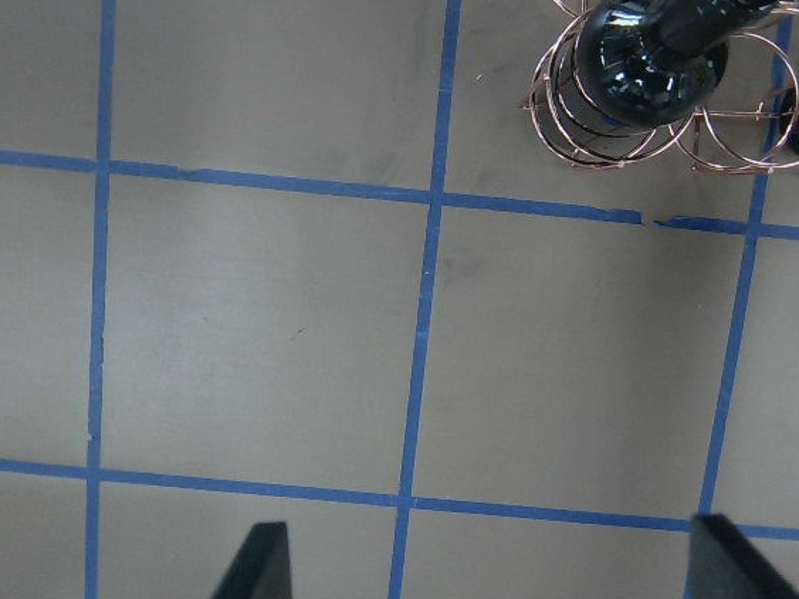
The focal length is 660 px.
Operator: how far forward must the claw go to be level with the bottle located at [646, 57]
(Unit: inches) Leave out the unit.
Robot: 5.9
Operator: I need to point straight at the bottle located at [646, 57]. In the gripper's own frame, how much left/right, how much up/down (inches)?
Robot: 3.2 right; 5.9 up
